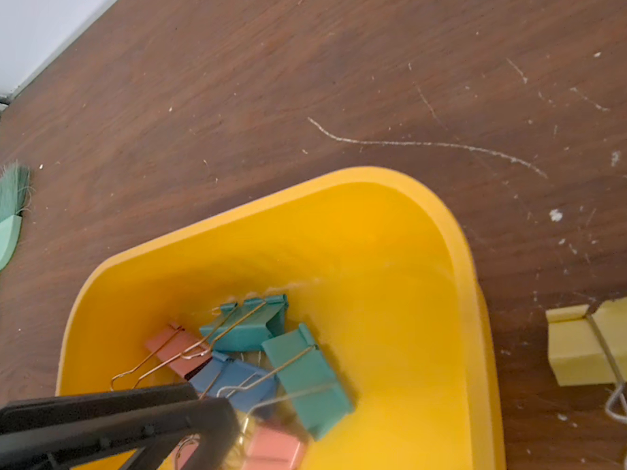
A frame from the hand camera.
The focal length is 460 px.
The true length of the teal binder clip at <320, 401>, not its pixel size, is fifty-two millimetres.
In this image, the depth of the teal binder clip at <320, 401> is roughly two hundred twenty-three millimetres.
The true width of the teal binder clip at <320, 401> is twenty-six millimetres.
